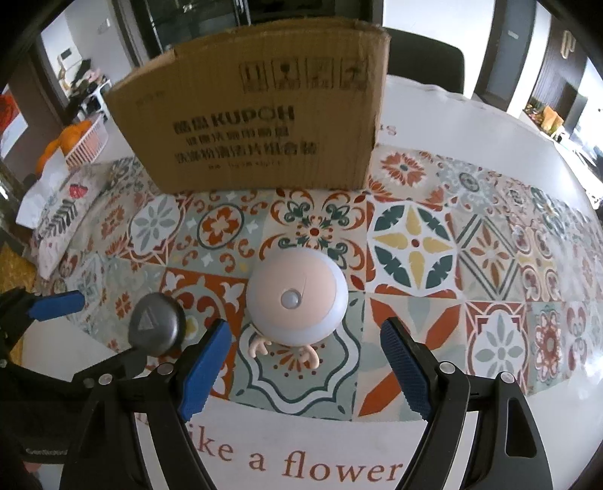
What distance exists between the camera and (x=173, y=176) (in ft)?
0.679

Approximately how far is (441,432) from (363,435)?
0.117 m

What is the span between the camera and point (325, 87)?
4.73 inches

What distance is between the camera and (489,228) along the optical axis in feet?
0.632

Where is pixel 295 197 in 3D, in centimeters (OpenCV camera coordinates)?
(-0.9, -6.0, 21.9)

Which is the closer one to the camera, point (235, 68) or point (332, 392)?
point (235, 68)

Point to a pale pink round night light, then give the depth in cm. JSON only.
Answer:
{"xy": [297, 299], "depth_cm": 14.3}

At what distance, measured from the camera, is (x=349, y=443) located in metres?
0.126

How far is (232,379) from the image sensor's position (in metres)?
0.152

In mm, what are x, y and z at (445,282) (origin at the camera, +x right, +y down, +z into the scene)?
(121, 20, 173)

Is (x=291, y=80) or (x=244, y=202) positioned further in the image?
(x=244, y=202)

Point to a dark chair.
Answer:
(426, 57)

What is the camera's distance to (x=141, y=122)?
0.138 metres

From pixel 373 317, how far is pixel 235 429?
0.137 meters

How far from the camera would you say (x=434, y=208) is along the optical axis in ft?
0.676

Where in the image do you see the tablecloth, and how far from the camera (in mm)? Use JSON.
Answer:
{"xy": [415, 241], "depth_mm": 191}

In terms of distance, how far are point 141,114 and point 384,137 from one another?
0.276 metres

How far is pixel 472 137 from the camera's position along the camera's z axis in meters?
0.267

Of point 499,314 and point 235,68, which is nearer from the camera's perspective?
point 235,68

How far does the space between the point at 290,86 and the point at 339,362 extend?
0.192 meters
